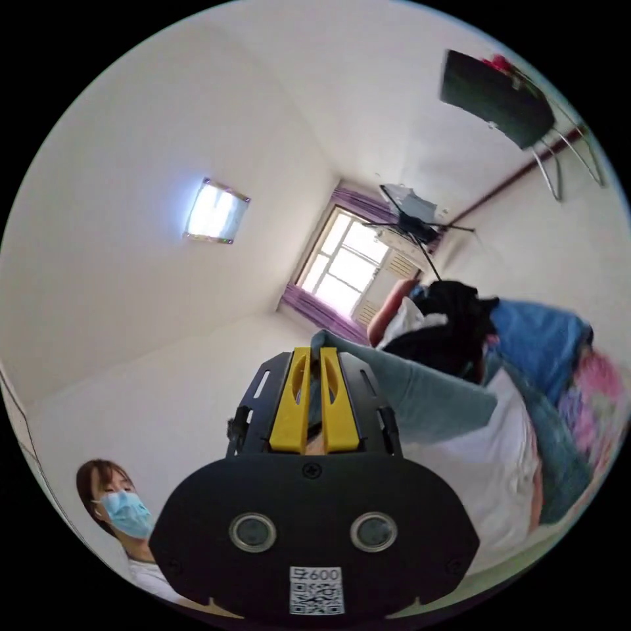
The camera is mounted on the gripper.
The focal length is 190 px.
Question: How far away does the spot at (346, 288) sit from the point where this was shot in m?
Answer: 4.11 meters

Question: Tell me the distance from the viewpoint to the spot at (365, 311). [m]
Answer: 3.99 meters

Question: How far from the camera would you say the spot at (206, 403) is in m?
Answer: 1.80 meters

Question: Verify: the spot at (186, 371) has smaller depth from the camera than the spot at (365, 294). Answer yes or no.
Answer: yes

Question: Is the spot at (299, 315) set back farther from the camera than the spot at (185, 374)? Answer yes or no.
Answer: yes

